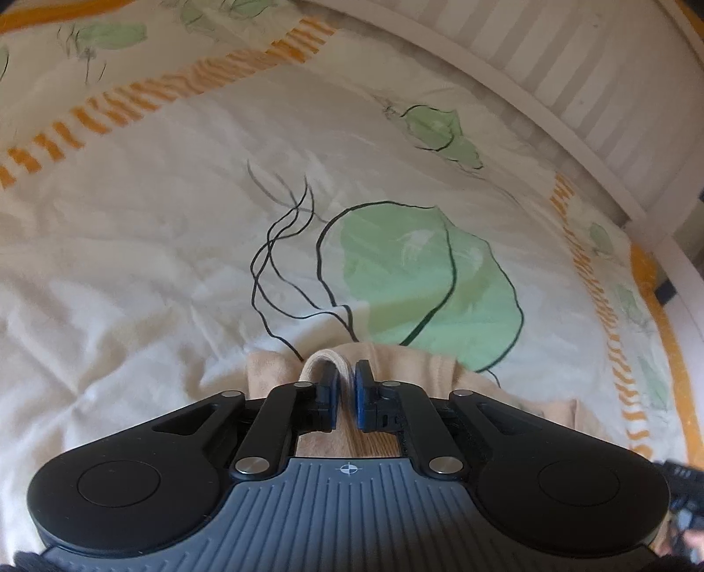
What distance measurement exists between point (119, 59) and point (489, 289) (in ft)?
1.990

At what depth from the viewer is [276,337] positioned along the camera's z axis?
0.667ft

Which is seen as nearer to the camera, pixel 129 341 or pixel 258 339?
pixel 129 341

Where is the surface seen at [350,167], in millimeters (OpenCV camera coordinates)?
(2, -160, 394)

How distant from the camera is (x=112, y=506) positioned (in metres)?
0.039

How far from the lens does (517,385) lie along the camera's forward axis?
0.265 meters

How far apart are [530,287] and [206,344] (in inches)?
15.46

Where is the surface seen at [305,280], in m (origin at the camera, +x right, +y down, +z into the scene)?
(-0.033, -0.010, 0.247)

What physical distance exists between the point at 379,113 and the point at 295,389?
63.7 centimetres

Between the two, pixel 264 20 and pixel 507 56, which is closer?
pixel 264 20

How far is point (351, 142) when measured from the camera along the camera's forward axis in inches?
17.41

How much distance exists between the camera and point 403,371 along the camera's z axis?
22.7 cm

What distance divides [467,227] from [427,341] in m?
0.229

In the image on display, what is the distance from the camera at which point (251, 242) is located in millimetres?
247

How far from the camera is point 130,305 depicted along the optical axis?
166mm

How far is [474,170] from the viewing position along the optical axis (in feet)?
2.043

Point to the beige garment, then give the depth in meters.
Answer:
(423, 365), 0.237 meters

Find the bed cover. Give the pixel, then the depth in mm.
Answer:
(176, 247), 209 mm

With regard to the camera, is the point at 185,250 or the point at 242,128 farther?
the point at 242,128
